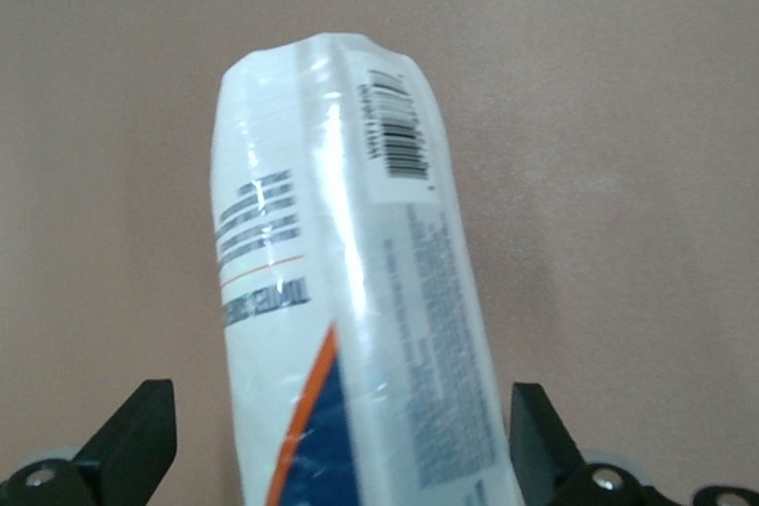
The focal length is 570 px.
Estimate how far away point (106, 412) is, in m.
0.214
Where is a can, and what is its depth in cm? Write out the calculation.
Location: (345, 281)
Edge pixels: (223, 311), (473, 282)
Size in pixels = √((473 − 223)² + (311 − 282)²) = 252 px
Physical size ≈ 6.4 cm
Distance from the camera = focal length × physical size / size in pixels = 570 × 6.4 / 252 = 14.5 cm
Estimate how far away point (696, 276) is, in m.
0.190
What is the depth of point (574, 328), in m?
0.193
